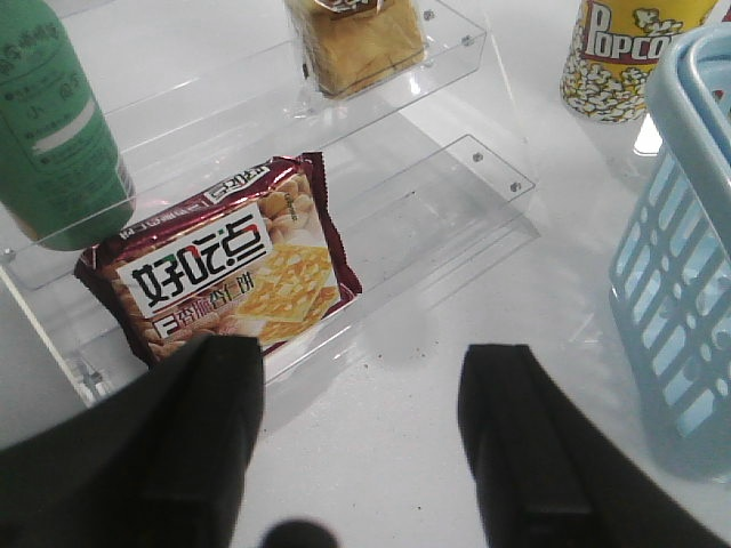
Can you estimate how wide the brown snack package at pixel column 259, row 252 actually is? 135 mm
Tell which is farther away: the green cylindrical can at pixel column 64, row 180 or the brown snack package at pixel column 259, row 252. the brown snack package
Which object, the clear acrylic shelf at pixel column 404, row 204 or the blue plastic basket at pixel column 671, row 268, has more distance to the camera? the clear acrylic shelf
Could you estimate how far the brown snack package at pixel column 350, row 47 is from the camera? 361 mm
